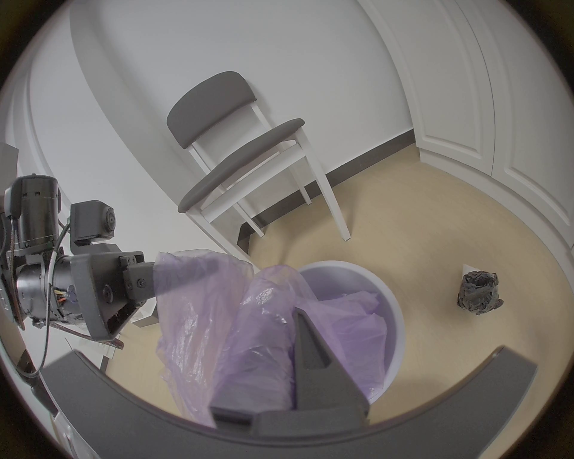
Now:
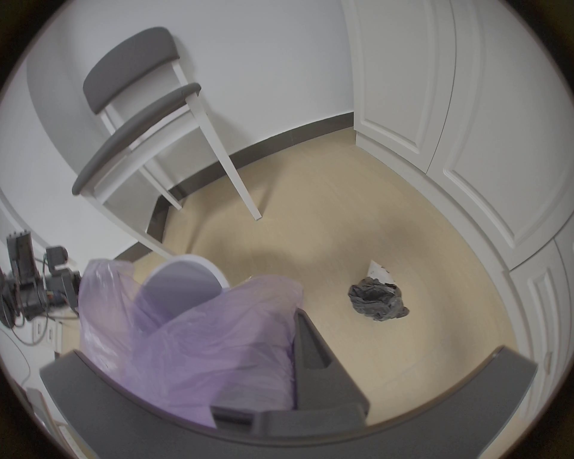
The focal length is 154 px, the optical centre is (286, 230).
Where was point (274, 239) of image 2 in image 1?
[368, 256]
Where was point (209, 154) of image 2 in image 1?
[290, 185]
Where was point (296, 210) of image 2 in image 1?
[383, 228]
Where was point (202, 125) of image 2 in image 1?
[308, 155]
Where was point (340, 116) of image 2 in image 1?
[399, 136]
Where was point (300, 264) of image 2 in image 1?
[398, 276]
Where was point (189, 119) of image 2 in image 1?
[296, 150]
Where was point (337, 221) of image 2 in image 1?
[425, 233]
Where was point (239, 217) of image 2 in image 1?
[327, 240]
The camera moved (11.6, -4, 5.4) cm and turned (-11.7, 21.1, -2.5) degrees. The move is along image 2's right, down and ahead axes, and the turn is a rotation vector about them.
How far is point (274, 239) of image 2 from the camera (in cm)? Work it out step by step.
Match in image 1: (368, 256)
Lens distortion: too large to triangulate
Depth ~ 48.4 cm
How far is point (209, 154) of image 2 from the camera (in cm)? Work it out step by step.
Match in image 1: (290, 185)
Lens distortion: too large to triangulate
Depth ~ 66.5 cm
